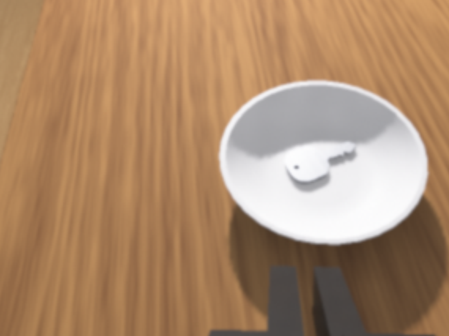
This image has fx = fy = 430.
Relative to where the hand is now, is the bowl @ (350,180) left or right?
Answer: It's right for the bowl @ (350,180).
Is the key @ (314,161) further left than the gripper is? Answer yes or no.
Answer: No
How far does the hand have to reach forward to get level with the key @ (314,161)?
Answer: Approx. 12.8 cm.
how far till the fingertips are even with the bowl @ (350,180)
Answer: Approximately 12.3 cm.
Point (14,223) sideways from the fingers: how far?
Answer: Roughly 15.8 cm left.
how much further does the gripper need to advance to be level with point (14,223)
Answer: Looks like 10.5 cm.
